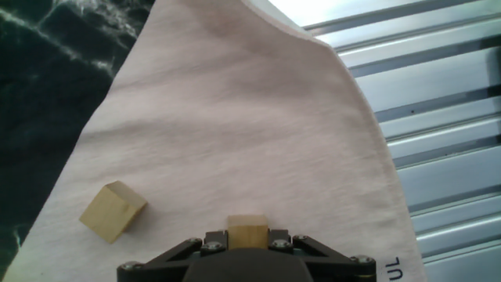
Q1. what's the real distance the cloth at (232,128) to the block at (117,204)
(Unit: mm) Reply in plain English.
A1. The Euclidean distance from the cloth at (232,128) to the block at (117,204) measures 99 mm.

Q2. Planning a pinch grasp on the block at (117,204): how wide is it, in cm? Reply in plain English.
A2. The block at (117,204) is roughly 4.0 cm across.

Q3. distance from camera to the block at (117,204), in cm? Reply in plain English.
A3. The camera sees the block at (117,204) at a depth of 24.9 cm.

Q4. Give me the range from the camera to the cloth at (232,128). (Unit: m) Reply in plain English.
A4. From the lens, the cloth at (232,128) is about 0.279 m away.

